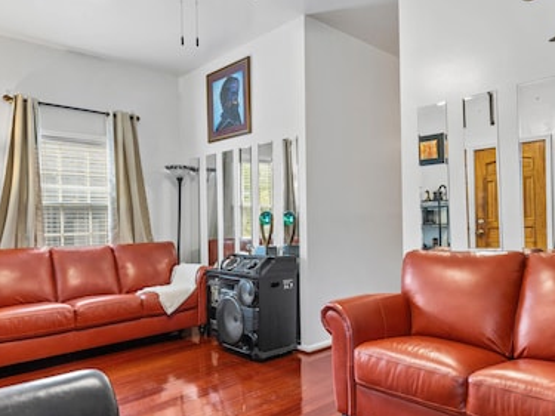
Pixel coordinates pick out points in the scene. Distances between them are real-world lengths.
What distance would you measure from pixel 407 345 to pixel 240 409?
115 centimetres

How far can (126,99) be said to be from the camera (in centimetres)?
493

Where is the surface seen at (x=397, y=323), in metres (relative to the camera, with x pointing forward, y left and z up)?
(2.39, -0.67, -0.65)

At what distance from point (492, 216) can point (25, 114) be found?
409cm

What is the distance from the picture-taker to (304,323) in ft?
12.3

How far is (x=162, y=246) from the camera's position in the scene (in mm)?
4639

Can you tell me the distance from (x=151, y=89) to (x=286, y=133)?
2076 mm

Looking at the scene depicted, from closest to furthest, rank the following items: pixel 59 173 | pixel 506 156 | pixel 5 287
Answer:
pixel 506 156
pixel 5 287
pixel 59 173

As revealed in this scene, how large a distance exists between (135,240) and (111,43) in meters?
2.02

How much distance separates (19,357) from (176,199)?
2.48m

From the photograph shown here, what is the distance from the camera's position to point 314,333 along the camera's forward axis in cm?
383

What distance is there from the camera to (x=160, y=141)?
5.18 meters

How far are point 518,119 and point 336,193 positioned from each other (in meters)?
1.77

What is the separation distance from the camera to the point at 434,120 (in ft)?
9.45

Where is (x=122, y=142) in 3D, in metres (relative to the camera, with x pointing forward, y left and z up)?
(4.73, 1.69, 0.70)

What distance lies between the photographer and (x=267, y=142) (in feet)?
13.7

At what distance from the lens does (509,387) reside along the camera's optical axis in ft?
5.37

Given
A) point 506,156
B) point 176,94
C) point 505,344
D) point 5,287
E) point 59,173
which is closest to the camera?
point 505,344

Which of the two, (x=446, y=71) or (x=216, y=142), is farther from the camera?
(x=216, y=142)

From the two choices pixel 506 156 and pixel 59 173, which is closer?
pixel 506 156

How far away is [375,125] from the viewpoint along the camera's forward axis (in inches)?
173

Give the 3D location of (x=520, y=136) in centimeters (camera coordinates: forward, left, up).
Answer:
(248, -140, 41)

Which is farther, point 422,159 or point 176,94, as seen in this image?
point 176,94
